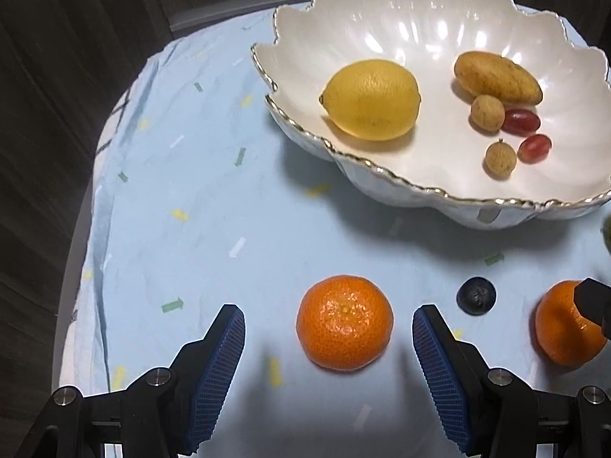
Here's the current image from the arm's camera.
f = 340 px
Estimate the mandarin at (346, 318)'s real width, not how big it looks in the image. Measure in mm. Leave out the unit. -> 43
farther from camera: the white scalloped bowl at (420, 25) or the mandarin at (346, 318)? -> white scalloped bowl
Determine the distance from the white scalloped bowl at (420, 25) to the lemon at (374, 98). Measure in mm. Leave out the unit. -> 158
Estimate how far from the lens the lemon at (374, 98) is. Measure in mm. Leave out the unit. -> 190
